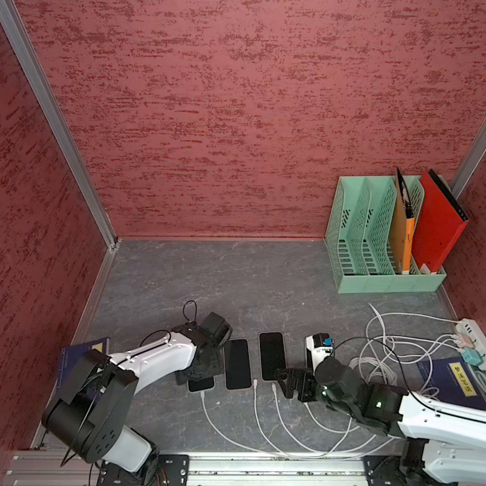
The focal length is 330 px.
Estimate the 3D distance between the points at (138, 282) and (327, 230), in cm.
69.4
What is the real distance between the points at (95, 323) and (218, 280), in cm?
40.3
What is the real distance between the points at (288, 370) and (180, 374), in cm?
27.3
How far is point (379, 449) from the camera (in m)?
0.787
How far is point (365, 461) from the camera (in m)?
0.769
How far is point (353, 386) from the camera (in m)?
0.600
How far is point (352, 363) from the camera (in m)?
0.918
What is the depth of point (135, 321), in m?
1.010
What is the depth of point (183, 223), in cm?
121.7
